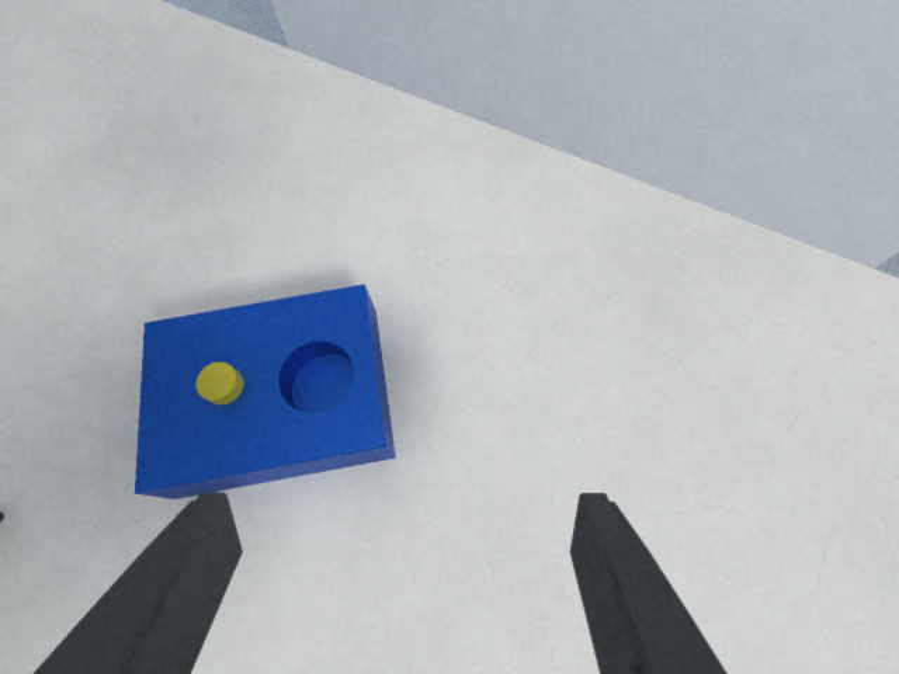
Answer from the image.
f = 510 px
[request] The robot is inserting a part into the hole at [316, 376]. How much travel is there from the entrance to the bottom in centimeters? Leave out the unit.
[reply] 1.7
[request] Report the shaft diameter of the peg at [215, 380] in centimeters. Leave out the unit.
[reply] 1.6
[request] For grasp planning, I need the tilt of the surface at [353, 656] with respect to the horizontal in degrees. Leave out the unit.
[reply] 0
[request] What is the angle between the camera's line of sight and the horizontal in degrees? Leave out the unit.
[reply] 68
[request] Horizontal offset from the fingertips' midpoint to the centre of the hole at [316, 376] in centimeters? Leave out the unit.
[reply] 7.7
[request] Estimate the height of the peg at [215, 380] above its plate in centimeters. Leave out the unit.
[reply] 0.8
